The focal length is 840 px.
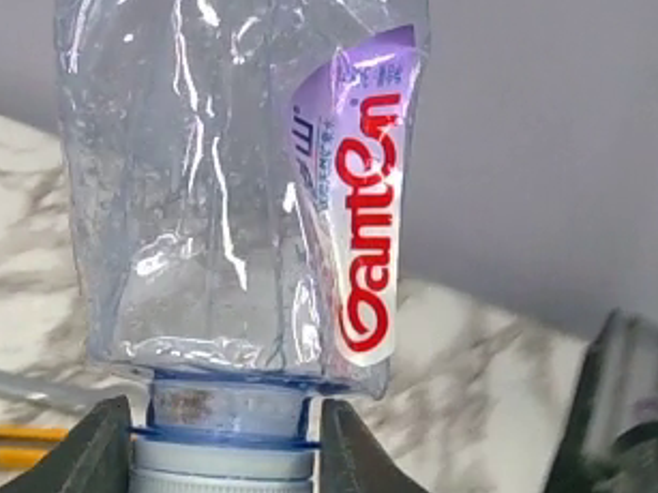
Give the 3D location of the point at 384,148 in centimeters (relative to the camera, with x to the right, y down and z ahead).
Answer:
(0.9, -1.5, 13.5)

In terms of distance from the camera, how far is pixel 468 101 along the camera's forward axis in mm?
697

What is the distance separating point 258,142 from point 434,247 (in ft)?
2.138

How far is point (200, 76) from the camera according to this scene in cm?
12.8

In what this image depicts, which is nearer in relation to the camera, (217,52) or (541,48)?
(217,52)

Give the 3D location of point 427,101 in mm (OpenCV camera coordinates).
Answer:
(79, -117, 709)

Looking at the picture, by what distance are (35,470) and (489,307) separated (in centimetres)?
64.5

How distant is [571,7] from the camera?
63.6 centimetres

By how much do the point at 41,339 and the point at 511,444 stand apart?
34.4 centimetres

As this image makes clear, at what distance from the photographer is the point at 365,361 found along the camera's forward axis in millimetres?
133

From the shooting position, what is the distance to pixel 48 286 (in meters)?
0.636

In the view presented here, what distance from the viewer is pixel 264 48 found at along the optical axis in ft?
0.426

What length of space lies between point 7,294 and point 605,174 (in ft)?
1.556

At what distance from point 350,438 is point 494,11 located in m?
0.586

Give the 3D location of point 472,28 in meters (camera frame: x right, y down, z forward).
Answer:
(0.109, -0.166, 0.669)

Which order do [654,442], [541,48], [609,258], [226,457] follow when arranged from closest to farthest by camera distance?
1. [226,457]
2. [654,442]
3. [541,48]
4. [609,258]

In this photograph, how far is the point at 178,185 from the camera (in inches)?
4.98

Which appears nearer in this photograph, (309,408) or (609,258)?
(309,408)

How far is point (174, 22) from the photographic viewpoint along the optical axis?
0.128 metres

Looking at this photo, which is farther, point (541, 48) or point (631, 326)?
point (631, 326)

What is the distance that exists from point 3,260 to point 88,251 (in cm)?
56.9

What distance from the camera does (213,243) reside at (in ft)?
0.414

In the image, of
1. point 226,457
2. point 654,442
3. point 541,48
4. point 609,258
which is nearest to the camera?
point 226,457
